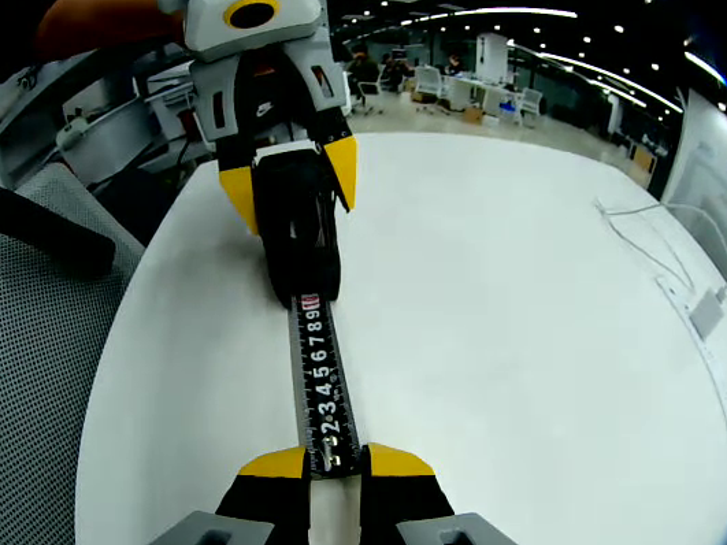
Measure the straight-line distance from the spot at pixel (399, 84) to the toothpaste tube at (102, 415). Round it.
No toothpaste tube visible.
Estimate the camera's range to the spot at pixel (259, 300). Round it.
19 centimeters.
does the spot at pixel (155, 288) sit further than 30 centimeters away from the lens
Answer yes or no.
No.
